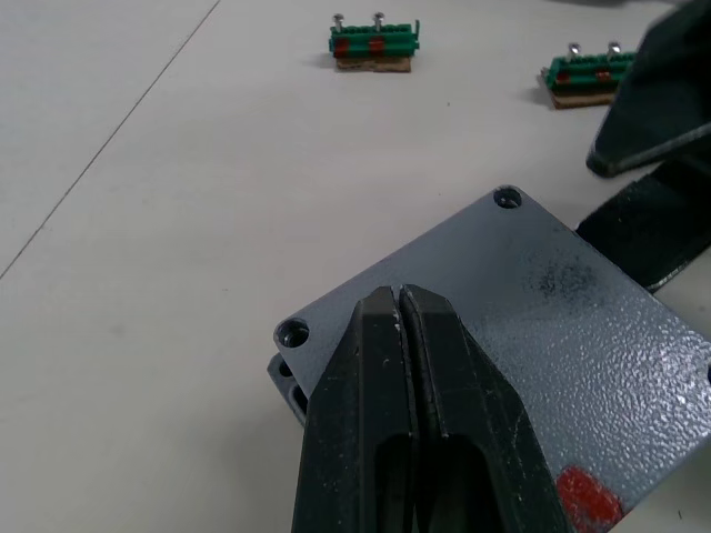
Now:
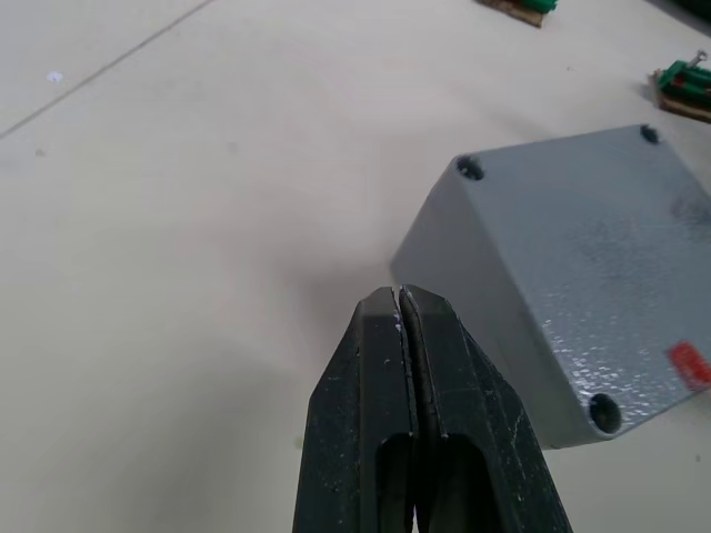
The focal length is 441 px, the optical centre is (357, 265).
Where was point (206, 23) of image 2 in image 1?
[72, 206]
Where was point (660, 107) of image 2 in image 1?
[556, 107]
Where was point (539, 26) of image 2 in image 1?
[408, 70]
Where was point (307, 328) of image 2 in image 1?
[213, 516]
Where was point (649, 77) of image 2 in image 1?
[537, 77]
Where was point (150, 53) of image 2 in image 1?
[22, 260]
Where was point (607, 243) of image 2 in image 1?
hidden
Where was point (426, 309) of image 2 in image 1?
on the gripper
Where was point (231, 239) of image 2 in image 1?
[124, 440]
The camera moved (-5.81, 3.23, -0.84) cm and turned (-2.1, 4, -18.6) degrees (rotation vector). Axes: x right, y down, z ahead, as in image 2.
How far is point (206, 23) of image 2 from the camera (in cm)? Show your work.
Same point in image 1: (72, 206)
Lens distortion: small
Corrected for the turn = (72, 206) rotated by (2.1, -4, 18.6) degrees = (63, 88)
Parallax in x = 63 − 206 = -143 px
Pixels from centre = 63 − 357 = -294 px
Depth = (focal length × move right − pixels from centre × move ahead) / parallax = (441 × (-5.81) − (-294) × (-0.84)) / (-143) = (-2562.21 − 246.96) / (-143) = -2809.17 / (-143) = 19.6 cm
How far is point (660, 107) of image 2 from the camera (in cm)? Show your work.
Same point in image 1: (556, 107)
Lens distortion: small
Corrected for the turn = (556, 107) rotated by (2.1, -4, 18.6) degrees = (564, 160)
Parallax in x = 564 − 660 = -96 px
Pixels from centre = 564 − 357 = 207 px
Depth = (focal length × move right − pixels from centre × move ahead) / parallax = (441 × (-5.81) − 207 × (-0.84)) / (-96) = (-2562.21 − (-173.88)) / (-96) = -2388.33 / (-96) = 24.9 cm
